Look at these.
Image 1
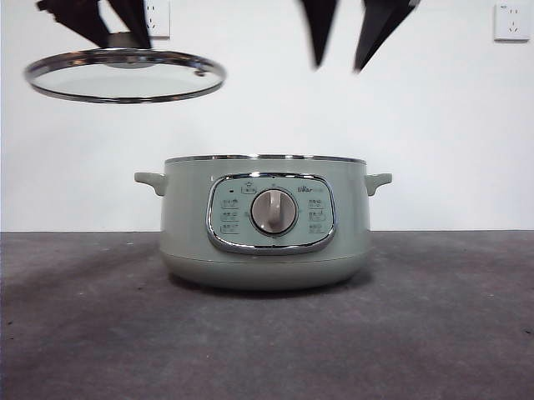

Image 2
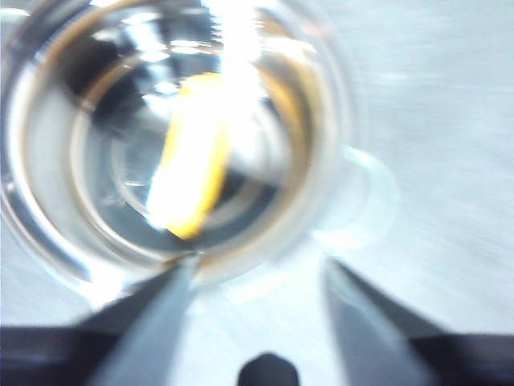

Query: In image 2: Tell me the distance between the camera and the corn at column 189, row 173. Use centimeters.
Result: 30.2 cm
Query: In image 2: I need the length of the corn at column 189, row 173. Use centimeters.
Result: 14.1 cm
